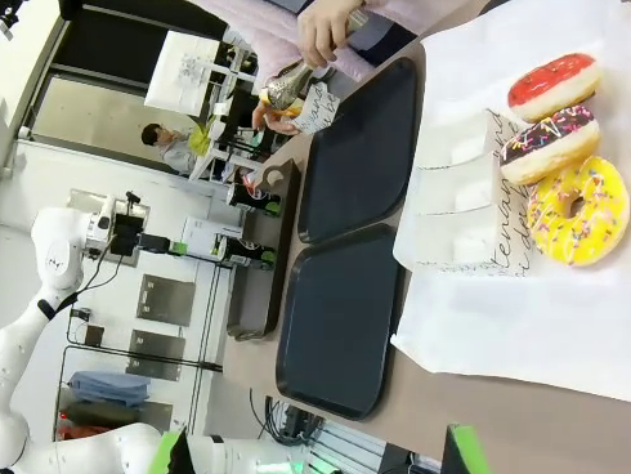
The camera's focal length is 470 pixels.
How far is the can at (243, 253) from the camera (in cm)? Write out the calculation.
Physical span ≈ 12.8 cm
Edges: (216, 247), (274, 261)
Span in the image = √((274 - 216)² + (261 - 247)²) = 60 px
Depth = focal length · physical span / span in the image = 470 · 12.8 / 60 = 100.3 cm
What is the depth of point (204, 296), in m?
4.302
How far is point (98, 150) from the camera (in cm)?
391.1
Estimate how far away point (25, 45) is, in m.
3.150
